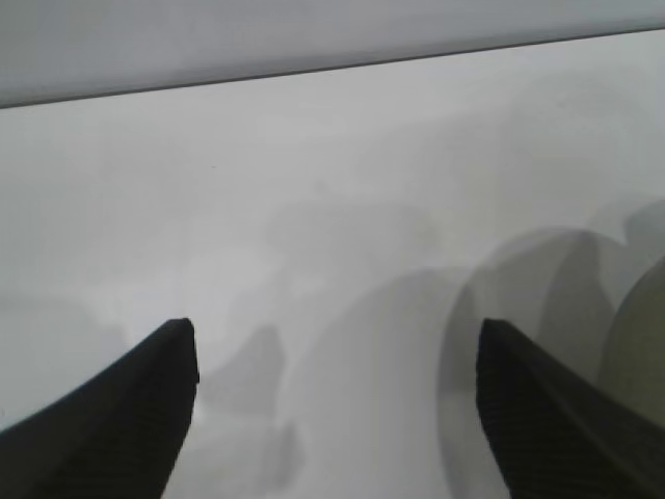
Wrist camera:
the spot at pixel column 592, row 340 distance from lens: 33.4 cm
range to the spot at pixel column 95, row 116: 25.8 cm
viewer distance to the spot at pixel column 256, row 253: 26.8 cm
the spot at pixel column 522, row 22 or the spot at pixel column 431, row 276 farther away: the spot at pixel column 522, row 22
the spot at pixel column 202, row 303 camera distance: 25.0 cm
the spot at pixel column 322, row 270 z distance from camera: 28.0 cm
